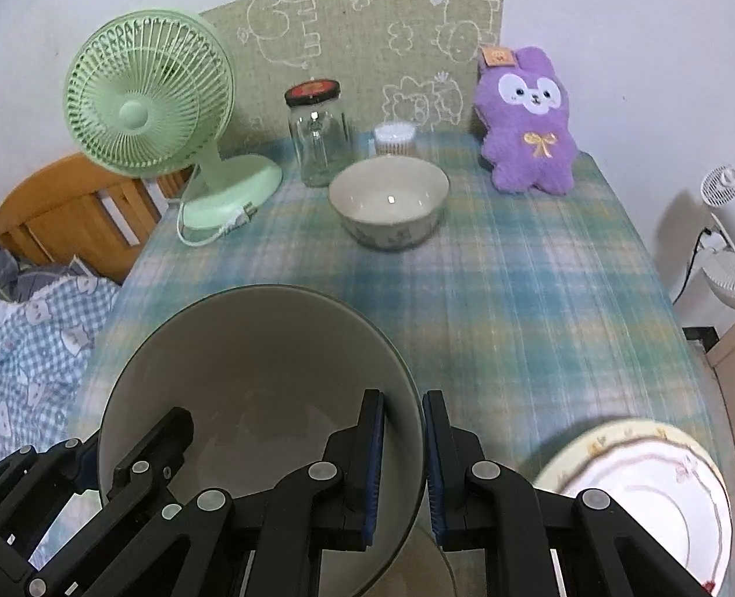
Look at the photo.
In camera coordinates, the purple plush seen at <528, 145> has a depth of 39.1cm.
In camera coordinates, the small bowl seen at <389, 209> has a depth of 39.9cm.
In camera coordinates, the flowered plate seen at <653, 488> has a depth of 17.4cm.
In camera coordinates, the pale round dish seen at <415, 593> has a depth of 13.9cm.
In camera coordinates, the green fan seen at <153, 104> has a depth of 27.9cm.
